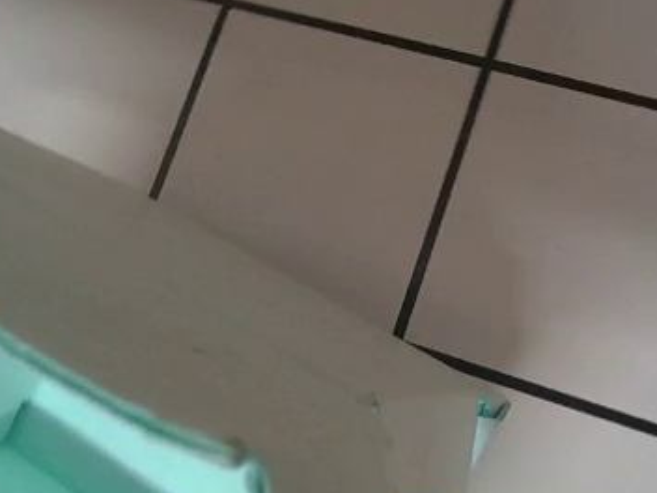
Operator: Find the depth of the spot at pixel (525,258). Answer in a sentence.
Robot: The distance between the lens and the spot at pixel (525,258) is 235 mm.
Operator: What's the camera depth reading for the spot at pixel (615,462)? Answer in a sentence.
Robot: The range from the camera to the spot at pixel (615,462) is 216 mm.
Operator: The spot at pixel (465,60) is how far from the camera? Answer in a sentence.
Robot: The depth of the spot at pixel (465,60) is 253 mm.
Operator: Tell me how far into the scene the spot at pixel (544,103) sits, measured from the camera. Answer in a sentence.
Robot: The spot at pixel (544,103) lies at roughly 244 mm from the camera.
